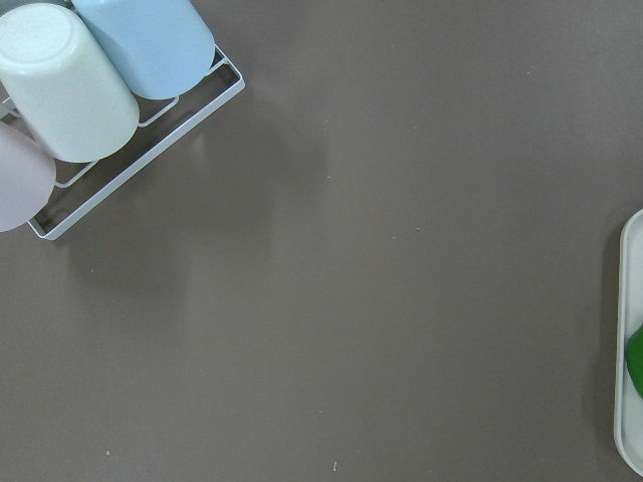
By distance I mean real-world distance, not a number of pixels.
Calculate the distance from the spot at [278, 458] to the spot at [228, 214]. Answer in a sentence.
=> The direct distance between the spot at [278, 458] and the spot at [228, 214] works out to 20.9cm.
depth of the spot at [423, 429]
Answer in a sentence.
=> The camera sees the spot at [423, 429] at a depth of 38.0cm.
From the camera, how far is the spot at [496, 352]? Answer in a sentence.
=> Seen from the camera, the spot at [496, 352] lies at a depth of 38.7cm.
Can you tell if the spot at [325, 286] is more than 20cm away from the camera? (Y/N)
=> Y
depth from camera for the spot at [278, 458]
Answer in a sentence.
=> The distance from the camera to the spot at [278, 458] is 38.1cm.
So is the spot at [619, 378] further from the camera than 56cm, would you say? (Y/N)
=> N
How far back from the lens is the spot at [228, 214]? Answer in a sentence.
=> The distance between the lens and the spot at [228, 214] is 41.4cm.
Can you estimate how far the spot at [325, 286] is from the spot at [496, 352]? Answer in a sentence.
=> The straight-line distance between the spot at [496, 352] and the spot at [325, 286] is 15.3cm.
